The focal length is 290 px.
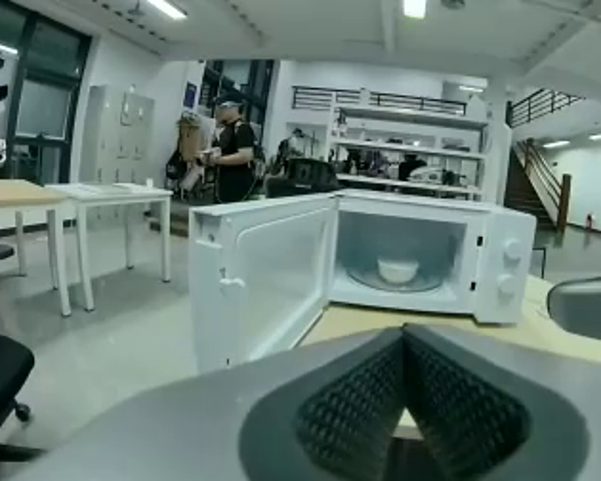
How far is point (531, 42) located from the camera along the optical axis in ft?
7.08

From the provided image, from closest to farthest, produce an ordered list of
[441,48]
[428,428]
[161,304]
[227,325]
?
[428,428] → [227,325] → [161,304] → [441,48]

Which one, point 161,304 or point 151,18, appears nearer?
point 161,304

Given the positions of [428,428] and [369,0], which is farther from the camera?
[369,0]

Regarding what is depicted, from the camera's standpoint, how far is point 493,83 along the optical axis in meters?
2.90

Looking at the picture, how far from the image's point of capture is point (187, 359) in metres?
1.69

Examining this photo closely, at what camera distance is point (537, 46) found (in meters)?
2.18

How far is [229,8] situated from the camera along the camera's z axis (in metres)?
2.95

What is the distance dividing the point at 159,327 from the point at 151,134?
3497mm

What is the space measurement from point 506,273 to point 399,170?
338.5 centimetres

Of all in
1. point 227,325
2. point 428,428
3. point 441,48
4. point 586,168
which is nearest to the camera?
point 428,428

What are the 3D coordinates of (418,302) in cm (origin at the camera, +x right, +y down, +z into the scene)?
(25.8, 14.9, 61.9)

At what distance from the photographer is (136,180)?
4329mm

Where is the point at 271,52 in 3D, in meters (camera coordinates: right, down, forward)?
(-0.576, -2.700, 3.820)

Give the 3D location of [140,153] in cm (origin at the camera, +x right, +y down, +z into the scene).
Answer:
(-246.4, -118.9, 426.3)

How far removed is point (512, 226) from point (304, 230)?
41.8 centimetres

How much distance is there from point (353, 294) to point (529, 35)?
144.65 inches

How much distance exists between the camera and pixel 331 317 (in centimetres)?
63.9

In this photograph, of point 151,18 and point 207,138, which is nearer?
point 151,18

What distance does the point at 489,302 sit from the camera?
532 millimetres

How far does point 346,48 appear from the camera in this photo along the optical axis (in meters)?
3.46

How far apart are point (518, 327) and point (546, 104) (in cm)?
531.3

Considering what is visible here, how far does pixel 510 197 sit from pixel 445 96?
7.265 feet
